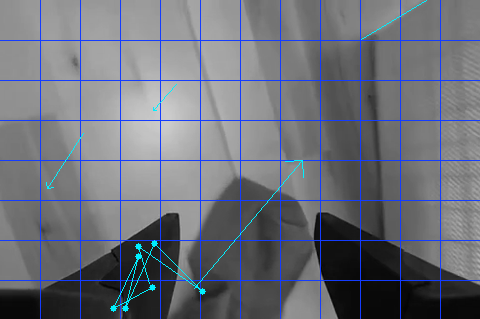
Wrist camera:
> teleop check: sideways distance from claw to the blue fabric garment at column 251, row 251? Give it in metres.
right: 0.013 metres
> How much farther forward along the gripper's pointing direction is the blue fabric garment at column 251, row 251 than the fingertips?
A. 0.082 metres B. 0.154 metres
A
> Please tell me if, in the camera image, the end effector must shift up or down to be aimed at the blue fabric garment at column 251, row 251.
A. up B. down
B
